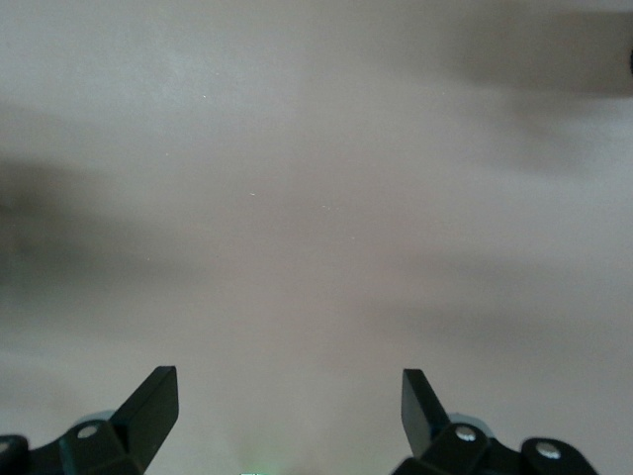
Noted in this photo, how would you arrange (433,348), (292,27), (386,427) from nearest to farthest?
1. (292,27)
2. (433,348)
3. (386,427)

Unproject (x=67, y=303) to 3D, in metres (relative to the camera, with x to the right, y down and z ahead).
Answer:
(-0.396, 0.101, 0.598)

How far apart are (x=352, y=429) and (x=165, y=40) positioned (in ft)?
2.092

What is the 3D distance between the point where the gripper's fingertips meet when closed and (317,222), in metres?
0.388

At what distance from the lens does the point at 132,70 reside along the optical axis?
1.675ft

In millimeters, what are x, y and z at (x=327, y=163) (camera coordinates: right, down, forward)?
(12, -103, 522)

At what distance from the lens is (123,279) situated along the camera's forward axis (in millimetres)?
582

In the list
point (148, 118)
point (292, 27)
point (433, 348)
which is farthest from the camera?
point (433, 348)

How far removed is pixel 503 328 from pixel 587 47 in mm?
385

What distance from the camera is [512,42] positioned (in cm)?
47.4

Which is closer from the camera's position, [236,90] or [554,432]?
[236,90]

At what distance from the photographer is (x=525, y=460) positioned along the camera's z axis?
0.096m

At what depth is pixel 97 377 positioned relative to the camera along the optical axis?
626 millimetres

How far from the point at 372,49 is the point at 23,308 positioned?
655mm

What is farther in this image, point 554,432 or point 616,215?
point 554,432

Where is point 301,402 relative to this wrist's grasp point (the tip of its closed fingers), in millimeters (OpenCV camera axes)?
(-18, 202, 448)

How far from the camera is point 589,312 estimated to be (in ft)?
1.795

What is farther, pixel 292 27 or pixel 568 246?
pixel 568 246

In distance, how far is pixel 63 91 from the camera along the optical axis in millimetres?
522

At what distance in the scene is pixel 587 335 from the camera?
1.823 ft

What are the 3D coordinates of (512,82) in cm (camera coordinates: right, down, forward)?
(24.8, -20.0, 48.4)

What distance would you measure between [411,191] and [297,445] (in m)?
0.453

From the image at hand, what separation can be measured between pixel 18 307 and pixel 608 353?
910mm

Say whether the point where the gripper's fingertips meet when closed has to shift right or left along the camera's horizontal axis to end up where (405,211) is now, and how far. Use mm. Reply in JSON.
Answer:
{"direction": "right", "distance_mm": 130}

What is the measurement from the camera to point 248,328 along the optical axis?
588mm

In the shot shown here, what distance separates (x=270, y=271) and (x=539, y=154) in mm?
401

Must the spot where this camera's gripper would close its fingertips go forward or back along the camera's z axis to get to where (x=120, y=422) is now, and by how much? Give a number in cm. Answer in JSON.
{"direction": "back", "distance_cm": 5.0}
